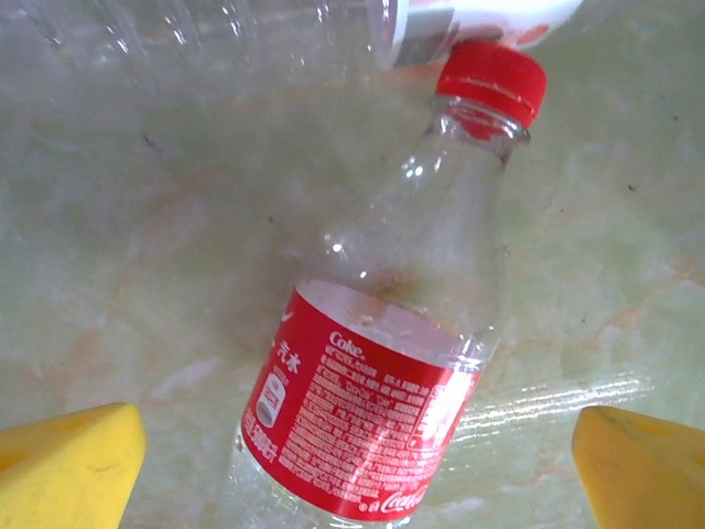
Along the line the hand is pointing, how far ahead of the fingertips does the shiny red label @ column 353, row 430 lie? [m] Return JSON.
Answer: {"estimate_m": 0.005}
